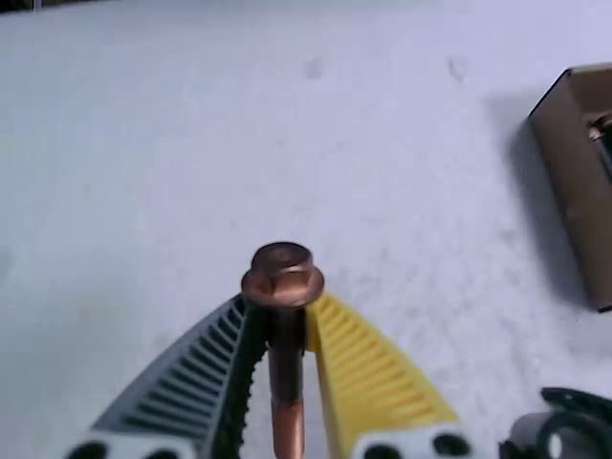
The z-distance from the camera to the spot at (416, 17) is 35 cm.
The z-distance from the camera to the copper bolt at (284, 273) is 11 cm.
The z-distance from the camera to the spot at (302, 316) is 11 cm.
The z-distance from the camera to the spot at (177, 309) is 27 cm.
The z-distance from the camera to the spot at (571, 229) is 29 cm.
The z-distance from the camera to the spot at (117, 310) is 27 cm.
